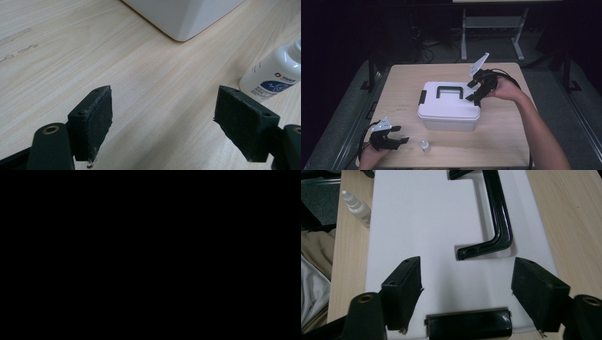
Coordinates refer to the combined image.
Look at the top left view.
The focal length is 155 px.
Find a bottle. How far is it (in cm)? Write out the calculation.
Position in the image: (272, 76)
Edge pixels: (266, 56), (284, 89)
Apparent size = √((284 - 266)² + (89 - 56)²) = 38 px
Actual size ≈ 3.1 cm
Distance from the camera = focal length · actual size / apparent size = 155 · 3.1 / 38 = 12.6 cm
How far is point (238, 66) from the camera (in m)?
0.18
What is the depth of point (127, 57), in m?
0.17
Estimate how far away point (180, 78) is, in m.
0.16
